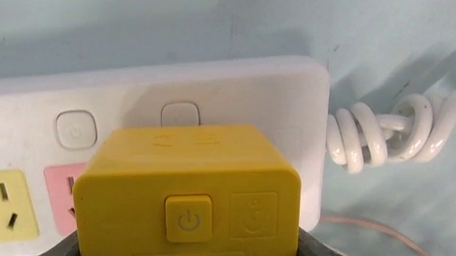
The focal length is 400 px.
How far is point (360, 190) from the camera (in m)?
0.214
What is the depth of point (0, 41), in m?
0.172
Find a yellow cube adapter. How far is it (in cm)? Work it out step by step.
Location: (186, 191)
Edge pixels: (79, 246), (296, 238)
Apparent span = √((296 − 79)² + (246 − 238)²) = 217 px
Actual span ≈ 5.6 cm
Depth = focal length × actual span / apparent span = 400 × 5.6 / 217 = 10.3 cm
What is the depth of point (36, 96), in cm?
15.3
